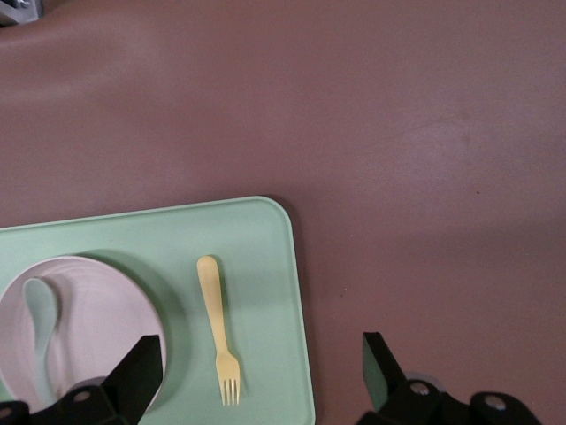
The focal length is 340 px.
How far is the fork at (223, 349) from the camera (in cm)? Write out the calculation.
Real size ≈ 16.4 cm
Edge pixels: (206, 256), (234, 404)
Apparent size = √((234 − 206)² + (404 − 256)²) = 151 px
Distance = focal length × real size / apparent size = 340 × 16.4 / 151 = 36.9 cm
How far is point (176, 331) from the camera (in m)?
0.366
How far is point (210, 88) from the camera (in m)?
0.337
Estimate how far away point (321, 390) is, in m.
0.357
